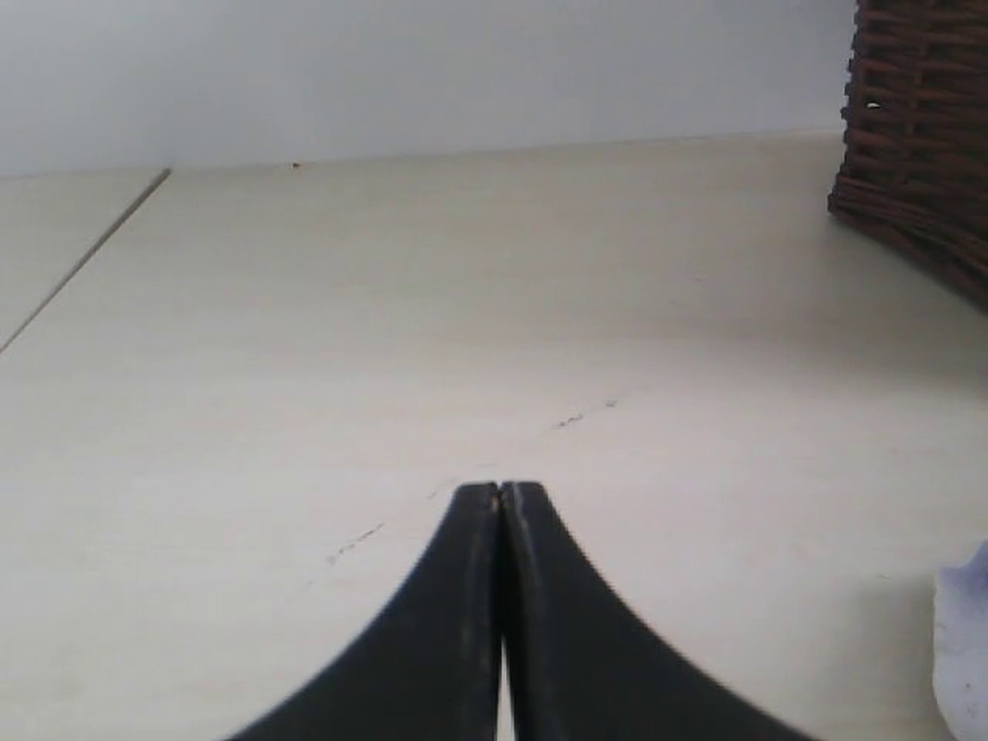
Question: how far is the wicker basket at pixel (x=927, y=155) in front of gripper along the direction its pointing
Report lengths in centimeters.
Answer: It's 33.2 centimeters.

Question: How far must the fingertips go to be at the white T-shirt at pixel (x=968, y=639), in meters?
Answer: My estimate: 0.228 meters.

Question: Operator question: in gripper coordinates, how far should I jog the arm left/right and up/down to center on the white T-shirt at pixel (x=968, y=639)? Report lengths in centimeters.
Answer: Move 16.2 centimeters right and 11.8 centimeters down.

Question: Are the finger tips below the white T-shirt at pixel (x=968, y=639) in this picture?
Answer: No.

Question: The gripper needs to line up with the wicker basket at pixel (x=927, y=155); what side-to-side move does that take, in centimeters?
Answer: That's 23.9 centimeters right.

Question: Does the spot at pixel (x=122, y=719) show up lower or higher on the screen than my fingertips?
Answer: The spot at pixel (x=122, y=719) is lower in the 2D image.

